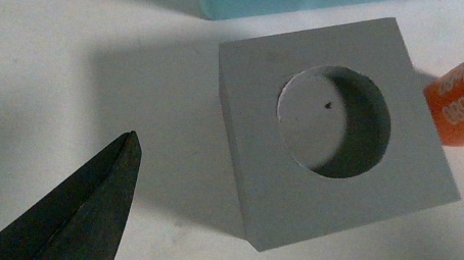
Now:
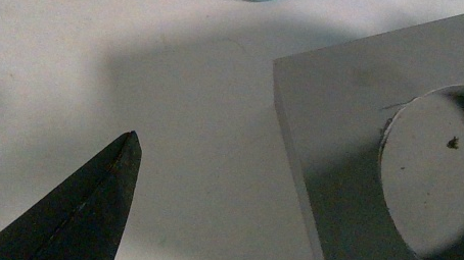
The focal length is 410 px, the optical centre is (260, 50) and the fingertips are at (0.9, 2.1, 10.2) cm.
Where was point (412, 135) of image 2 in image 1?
[302, 98]
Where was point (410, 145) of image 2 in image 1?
[300, 103]
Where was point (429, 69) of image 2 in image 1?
[312, 55]
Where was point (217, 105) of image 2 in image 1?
[176, 91]
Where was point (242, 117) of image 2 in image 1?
[195, 100]
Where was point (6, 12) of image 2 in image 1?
[15, 13]
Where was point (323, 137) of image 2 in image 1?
[245, 89]
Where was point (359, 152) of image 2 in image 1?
[266, 100]
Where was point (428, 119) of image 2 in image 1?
[313, 89]
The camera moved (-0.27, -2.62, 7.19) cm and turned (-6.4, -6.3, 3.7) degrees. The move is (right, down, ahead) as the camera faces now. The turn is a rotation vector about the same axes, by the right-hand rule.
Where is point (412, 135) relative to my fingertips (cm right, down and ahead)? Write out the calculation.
Match in image 1: (302, 98)
Lens distortion: small
Without the rotation = (302, 98) rotated by (6.4, 6.3, -3.7) degrees = (349, 48)
Shift in y = 48 − 135 = -87 px
Pixels from centre = 48 − 50 = -2 px
Depth = (focal length × move down − pixels from centre × move ahead) / shift = (410 × (-2.62) − (-2) × 7.19) / (-87) = (-1074.2 − (-14.38)) / (-87) = -1059.82 / (-87) = 12.2 cm
Right of the camera = (x − centre x) × depth / focal length = (412 − 260) × 12.2 / 410 = 4.5 cm
Down from the camera = (y − centre y) × depth / focal length = (135 − 50) × 12.2 / 410 = 2.5 cm
From the fingertips = (right, down, depth) − fingertips = (4.5, 2.5, 12.2) − (0.9, 2.1, 10.2) = (3.6, 0.4, 2.0) cm
Is that point where the fingertips would close? no
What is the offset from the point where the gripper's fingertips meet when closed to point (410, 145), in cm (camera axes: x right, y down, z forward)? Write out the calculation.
Match in image 1: (300, 103)
Lens distortion: small
Without the rotation = (300, 103) rotated by (6.4, 6.3, -3.7) degrees = (348, 53)
Shift in y = 53 − 145 = -92 px
Pixels from centre = 53 − 50 = 3 px
Depth = (focal length × move down − pixels from centre × move ahead) / shift = (410 × (-2.62) − 3 × 7.19) / (-92) = (-1074.2 − 21.57) / (-92) = -1095.77 / (-92) = 11.9 cm
Right of the camera = (x − centre x) × depth / focal length = (410 − 260) × 11.9 / 410 = 4.4 cm
Down from the camera = (y − centre y) × depth / focal length = (145 − 50) × 11.9 / 410 = 2.8 cm
From the fingertips = (right, down, depth) − fingertips = (4.4, 2.8, 11.9) − (0.9, 2.1, 10.2) = (3.5, 0.7, 1.7) cm
Is that point where the fingertips would close? maybe
